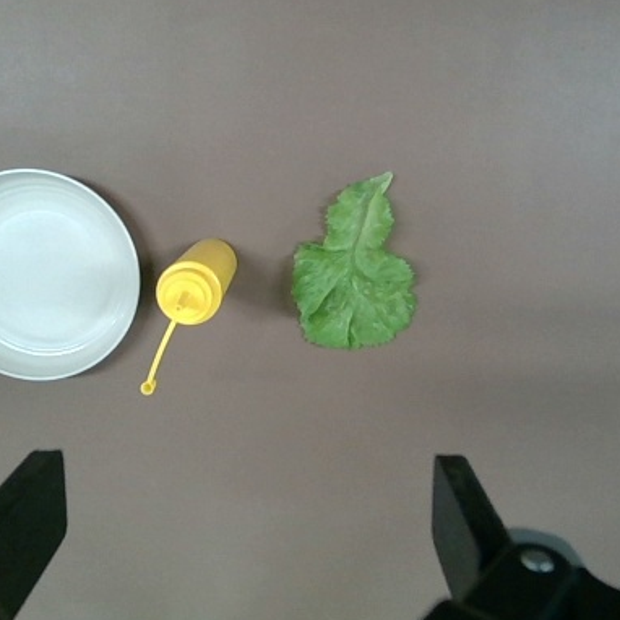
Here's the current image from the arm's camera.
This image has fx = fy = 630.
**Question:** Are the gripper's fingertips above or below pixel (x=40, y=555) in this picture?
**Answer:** Above.

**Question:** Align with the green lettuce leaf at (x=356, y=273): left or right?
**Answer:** Right.

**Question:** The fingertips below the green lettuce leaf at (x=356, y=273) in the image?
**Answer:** Yes.

